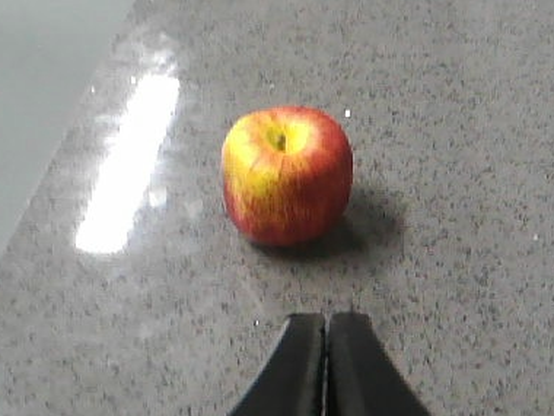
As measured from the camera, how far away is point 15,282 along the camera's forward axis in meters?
0.389

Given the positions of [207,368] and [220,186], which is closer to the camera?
[207,368]

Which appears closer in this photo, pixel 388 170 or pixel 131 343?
pixel 131 343

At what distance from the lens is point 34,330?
366mm

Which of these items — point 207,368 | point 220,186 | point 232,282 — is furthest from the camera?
point 220,186

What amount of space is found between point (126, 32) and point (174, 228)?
231mm

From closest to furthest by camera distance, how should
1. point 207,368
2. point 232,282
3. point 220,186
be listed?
point 207,368 → point 232,282 → point 220,186

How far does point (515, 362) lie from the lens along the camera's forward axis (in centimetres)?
33.5

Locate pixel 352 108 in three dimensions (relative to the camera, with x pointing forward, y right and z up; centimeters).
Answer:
(48.0, 5.1, 6.7)

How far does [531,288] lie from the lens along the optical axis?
0.366 meters

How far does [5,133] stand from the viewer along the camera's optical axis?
1818 mm

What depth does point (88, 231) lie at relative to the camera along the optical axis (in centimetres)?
41.1

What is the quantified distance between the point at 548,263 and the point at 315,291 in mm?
125

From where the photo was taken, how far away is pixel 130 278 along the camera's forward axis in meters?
0.385

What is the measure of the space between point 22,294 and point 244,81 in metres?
0.213

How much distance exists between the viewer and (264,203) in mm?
364

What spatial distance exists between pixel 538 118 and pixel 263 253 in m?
0.209

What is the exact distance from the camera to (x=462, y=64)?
1.678 ft

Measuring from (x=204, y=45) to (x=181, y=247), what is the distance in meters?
0.208

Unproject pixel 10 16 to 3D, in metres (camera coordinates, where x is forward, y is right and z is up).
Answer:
(2.238, -0.795, 0.577)

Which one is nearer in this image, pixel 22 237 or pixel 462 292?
pixel 462 292

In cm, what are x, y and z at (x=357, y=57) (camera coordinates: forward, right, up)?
(52.5, 6.0, 11.1)

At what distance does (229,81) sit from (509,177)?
0.676ft
